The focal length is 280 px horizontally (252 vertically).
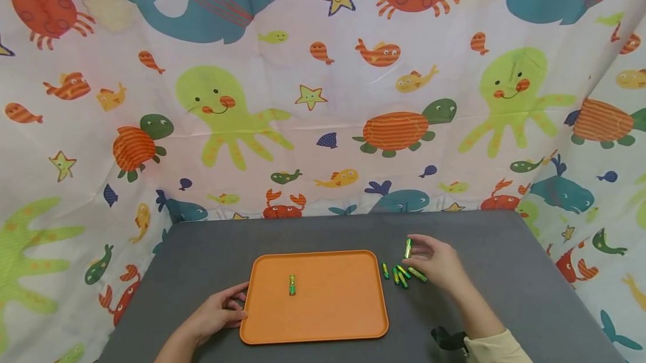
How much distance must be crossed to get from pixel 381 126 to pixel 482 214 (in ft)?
1.48

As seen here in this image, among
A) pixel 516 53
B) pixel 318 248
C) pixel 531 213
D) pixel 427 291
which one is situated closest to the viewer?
pixel 516 53

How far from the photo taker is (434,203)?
2.599 feet

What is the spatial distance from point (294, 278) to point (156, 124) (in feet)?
1.64

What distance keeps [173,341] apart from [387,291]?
0.42 m

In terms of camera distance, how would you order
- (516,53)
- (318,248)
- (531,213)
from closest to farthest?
1. (516,53)
2. (318,248)
3. (531,213)

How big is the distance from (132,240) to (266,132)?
41.2 centimetres

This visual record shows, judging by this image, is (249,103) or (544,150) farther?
(544,150)

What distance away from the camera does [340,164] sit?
2.318 ft

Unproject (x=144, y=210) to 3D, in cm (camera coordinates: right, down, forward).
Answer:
(-44.0, 7.8, 71.7)

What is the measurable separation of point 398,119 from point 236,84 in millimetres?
351

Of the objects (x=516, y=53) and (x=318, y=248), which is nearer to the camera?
(x=516, y=53)

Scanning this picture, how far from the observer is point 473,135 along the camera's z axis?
638 mm

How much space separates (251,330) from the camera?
587 mm

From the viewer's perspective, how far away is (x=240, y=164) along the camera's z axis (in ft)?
2.34

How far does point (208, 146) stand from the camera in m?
0.68

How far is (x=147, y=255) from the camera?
73.3 cm

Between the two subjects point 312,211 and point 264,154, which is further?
point 312,211

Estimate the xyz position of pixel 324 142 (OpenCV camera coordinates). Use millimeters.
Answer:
(4, -103, 656)

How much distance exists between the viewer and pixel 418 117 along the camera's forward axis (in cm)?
61.1

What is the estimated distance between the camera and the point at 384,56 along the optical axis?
0.52 meters

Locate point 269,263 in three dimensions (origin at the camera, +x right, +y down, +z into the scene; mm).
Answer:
(-132, 228, 709)

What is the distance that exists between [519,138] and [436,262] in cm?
41.2
